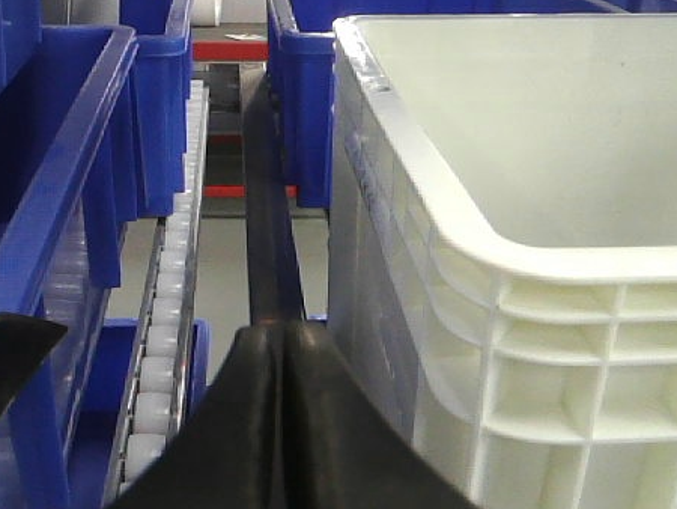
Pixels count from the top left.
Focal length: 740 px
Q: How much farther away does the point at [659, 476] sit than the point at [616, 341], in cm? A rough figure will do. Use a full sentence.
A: The depth gap between the point at [616, 341] and the farther point at [659, 476] is 3 cm.
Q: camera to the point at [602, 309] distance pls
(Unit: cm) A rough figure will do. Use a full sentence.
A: The distance between the lens and the point at [602, 309] is 18 cm.
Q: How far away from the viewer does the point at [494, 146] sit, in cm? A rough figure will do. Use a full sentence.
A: The scene depth at the point at [494, 146] is 48 cm.
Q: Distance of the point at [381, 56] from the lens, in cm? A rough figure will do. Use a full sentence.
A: The estimated depth of the point at [381, 56] from the camera is 45 cm.
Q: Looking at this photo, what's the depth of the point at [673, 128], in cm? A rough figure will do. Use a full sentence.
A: In this image, the depth of the point at [673, 128] is roughly 49 cm.
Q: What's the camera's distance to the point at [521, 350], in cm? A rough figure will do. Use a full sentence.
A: The camera sees the point at [521, 350] at a depth of 19 cm.
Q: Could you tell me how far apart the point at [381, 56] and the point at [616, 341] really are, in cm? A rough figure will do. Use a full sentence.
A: In the real scene, the point at [381, 56] and the point at [616, 341] are separated by 30 cm, point to point.
